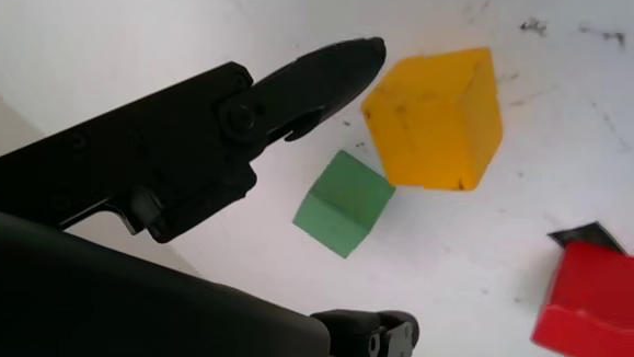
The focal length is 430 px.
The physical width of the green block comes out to 4.9 cm.
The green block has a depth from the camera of 28.9 cm.
